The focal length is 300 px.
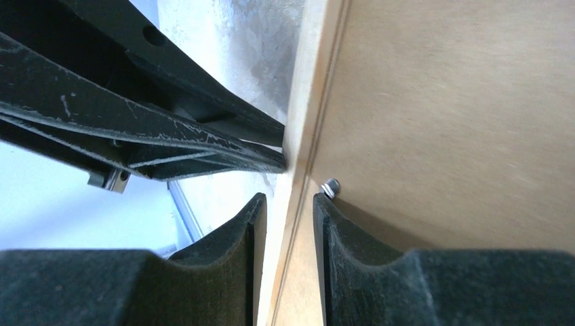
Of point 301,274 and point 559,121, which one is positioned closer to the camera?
point 559,121

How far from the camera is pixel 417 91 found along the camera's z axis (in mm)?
96

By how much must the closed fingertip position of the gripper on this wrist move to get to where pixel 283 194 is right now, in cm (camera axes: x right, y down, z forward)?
(-0.4, 0.0, 2.4)

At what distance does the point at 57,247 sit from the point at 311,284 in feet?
2.00

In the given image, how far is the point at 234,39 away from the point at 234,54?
0.037ft

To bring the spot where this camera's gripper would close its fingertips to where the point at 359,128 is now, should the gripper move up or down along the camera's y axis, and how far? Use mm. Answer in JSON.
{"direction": "up", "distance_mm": 31}

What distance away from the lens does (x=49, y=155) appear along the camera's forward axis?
0.431ft

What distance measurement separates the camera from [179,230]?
25.15 inches

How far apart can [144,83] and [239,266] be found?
9.8 centimetres

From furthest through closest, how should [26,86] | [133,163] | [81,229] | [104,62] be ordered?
[81,229] → [133,163] → [104,62] → [26,86]

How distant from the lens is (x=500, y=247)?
0.09m

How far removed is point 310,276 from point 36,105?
162 mm

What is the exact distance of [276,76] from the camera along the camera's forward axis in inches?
7.11

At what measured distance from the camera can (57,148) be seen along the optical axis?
0.440ft

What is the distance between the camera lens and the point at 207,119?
0.15 meters

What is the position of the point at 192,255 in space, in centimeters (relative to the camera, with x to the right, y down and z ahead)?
(-2.5, 2.1, 7.2)

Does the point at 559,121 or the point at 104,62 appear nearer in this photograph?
the point at 559,121

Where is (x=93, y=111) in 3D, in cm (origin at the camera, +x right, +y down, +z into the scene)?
(-7.3, -2.0, 10.6)

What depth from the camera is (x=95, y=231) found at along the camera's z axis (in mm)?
594

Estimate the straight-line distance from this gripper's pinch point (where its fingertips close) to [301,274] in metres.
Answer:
0.08

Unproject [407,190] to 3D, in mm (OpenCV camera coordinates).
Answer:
(43, 8, 109)

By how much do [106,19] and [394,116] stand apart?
0.11m

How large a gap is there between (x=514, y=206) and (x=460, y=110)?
1.20 inches

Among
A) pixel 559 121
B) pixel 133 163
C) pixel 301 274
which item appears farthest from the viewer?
pixel 301 274

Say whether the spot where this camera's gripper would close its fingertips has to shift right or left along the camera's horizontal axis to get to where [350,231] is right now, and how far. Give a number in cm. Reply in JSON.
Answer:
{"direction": "right", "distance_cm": 2.0}

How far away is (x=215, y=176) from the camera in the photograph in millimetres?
337
